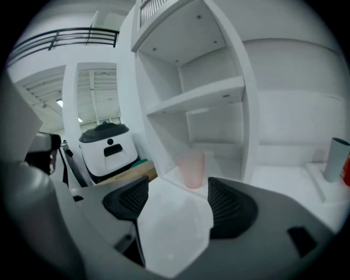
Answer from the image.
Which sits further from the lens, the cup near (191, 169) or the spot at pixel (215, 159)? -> The more distant is the spot at pixel (215, 159).
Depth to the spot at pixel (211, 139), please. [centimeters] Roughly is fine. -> Maybe 38 cm.
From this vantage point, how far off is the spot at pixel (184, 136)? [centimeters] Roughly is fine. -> 41 cm.
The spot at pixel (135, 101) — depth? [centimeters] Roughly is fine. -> Estimated at 76 cm.
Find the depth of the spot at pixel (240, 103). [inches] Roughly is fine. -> 10 in from the camera.
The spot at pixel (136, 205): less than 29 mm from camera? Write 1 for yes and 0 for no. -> 0
